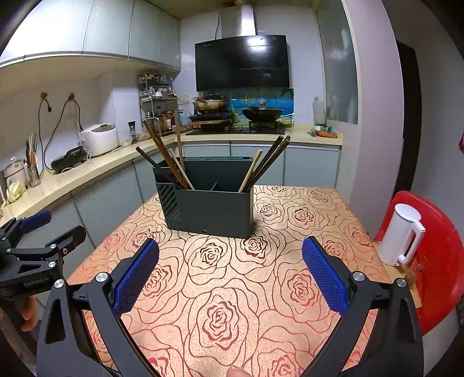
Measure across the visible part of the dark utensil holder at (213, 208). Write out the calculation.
Actual size ≈ 17.1 cm
Edge pixels: (203, 157), (203, 233)
Apparent size = 233 - 157 = 76 px
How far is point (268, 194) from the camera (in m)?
0.57
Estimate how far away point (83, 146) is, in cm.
89.2
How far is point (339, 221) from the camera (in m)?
0.41
